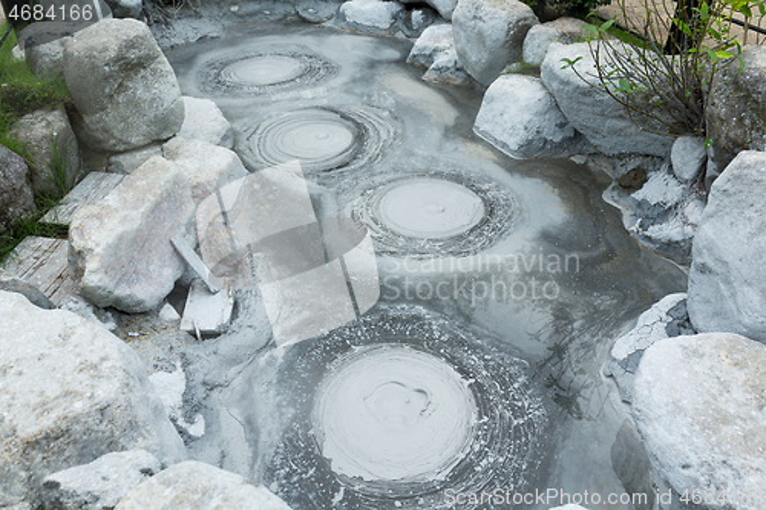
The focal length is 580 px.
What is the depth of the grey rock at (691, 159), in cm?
373.6
